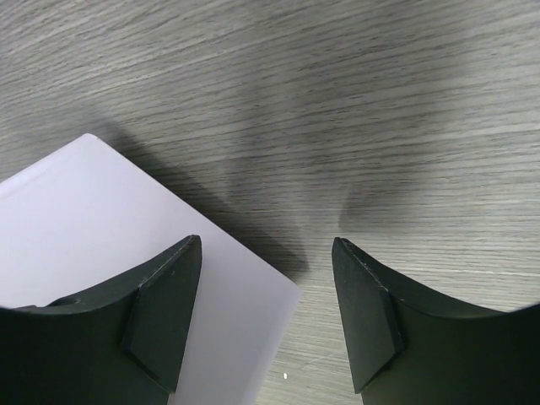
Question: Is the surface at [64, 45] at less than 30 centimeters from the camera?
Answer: Yes.

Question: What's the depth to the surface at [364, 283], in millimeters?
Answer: Approx. 98 millimeters.

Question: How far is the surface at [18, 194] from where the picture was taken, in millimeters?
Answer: Approx. 137 millimeters.

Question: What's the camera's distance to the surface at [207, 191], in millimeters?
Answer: Approx. 178 millimeters.

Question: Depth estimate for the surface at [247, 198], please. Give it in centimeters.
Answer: Approx. 17.0 centimeters.

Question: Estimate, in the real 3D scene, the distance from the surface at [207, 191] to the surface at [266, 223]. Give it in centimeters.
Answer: Approx. 3.6 centimeters.

